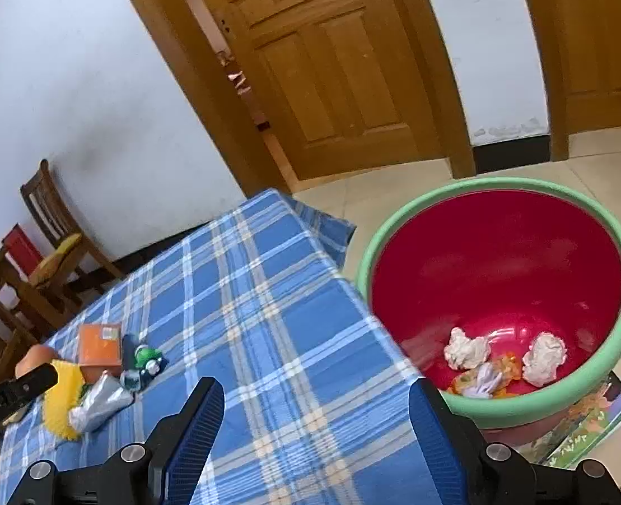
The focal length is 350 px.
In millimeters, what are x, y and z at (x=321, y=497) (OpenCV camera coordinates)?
(5, 130, 151)

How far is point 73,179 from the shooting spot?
154.5cm

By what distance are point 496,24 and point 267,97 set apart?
1.08 meters

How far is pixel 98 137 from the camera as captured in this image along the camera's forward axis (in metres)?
1.39

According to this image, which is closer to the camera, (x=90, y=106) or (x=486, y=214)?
(x=486, y=214)

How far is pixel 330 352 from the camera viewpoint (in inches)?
9.02

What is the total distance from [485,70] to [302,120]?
0.89 metres

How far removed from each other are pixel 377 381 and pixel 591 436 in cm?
36.0

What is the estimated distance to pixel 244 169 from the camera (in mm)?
1443

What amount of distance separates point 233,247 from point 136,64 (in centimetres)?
125.1

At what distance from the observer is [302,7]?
120.0 cm

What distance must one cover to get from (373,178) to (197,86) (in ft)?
2.86

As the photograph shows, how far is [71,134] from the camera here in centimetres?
137.2

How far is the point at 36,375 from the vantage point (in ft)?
0.58

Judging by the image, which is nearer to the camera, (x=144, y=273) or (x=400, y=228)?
(x=400, y=228)

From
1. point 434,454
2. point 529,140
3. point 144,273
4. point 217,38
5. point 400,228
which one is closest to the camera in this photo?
point 434,454

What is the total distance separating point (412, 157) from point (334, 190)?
40.3 cm

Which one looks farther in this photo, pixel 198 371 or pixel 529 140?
pixel 529 140

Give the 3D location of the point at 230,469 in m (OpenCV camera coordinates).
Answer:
(-0.052, 0.136, 0.185)

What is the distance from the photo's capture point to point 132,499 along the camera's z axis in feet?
0.17

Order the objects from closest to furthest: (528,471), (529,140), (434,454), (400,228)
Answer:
(528,471) < (434,454) < (400,228) < (529,140)

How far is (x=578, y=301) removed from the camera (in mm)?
302

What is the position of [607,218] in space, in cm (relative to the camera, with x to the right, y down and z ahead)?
(24.3, -3.8, 20.7)
